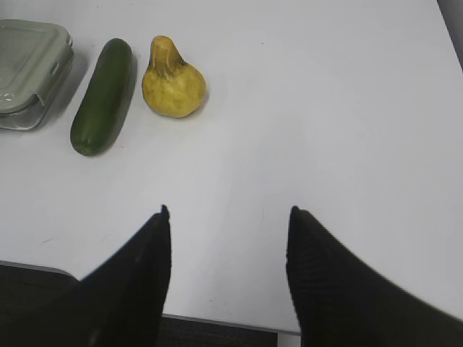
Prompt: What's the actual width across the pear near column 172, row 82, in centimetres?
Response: About 7.4 centimetres.

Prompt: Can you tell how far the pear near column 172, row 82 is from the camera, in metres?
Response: About 0.386 metres.

